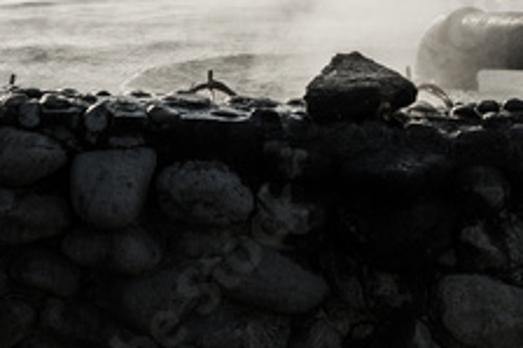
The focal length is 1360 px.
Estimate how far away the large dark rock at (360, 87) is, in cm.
444.5
